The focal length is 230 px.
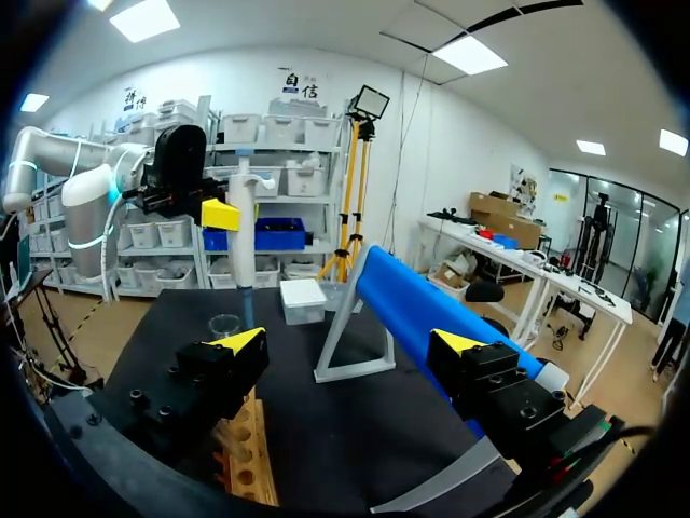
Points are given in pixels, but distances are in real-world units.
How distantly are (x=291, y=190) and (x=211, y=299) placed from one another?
4.052 ft

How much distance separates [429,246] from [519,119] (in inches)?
108.67

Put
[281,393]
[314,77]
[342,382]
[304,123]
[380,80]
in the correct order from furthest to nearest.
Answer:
1. [380,80]
2. [314,77]
3. [304,123]
4. [342,382]
5. [281,393]

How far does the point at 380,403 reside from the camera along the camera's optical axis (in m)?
0.337

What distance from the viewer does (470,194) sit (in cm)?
282.8

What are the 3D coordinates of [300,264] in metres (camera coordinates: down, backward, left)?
(0.114, -2.047, 0.450)

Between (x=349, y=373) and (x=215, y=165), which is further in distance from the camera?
(x=215, y=165)

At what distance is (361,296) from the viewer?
31.2 cm

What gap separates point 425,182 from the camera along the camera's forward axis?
8.711 feet

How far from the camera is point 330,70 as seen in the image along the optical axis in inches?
73.84

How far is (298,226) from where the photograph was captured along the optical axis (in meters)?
2.061

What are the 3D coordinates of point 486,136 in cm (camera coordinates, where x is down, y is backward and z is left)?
(-182.4, -276.8, -216.3)

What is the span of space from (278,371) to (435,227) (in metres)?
2.122

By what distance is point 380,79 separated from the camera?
2.060m

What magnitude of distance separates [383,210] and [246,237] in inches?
96.80

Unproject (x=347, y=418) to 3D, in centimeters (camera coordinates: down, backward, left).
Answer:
(27.5, -30.5, 0.3)

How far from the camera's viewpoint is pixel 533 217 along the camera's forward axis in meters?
3.690

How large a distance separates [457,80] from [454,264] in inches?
94.86

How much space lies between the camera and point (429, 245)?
2834 millimetres

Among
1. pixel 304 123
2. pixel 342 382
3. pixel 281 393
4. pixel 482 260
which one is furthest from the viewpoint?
pixel 482 260

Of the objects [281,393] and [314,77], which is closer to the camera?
[281,393]

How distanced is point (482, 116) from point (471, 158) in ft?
2.679
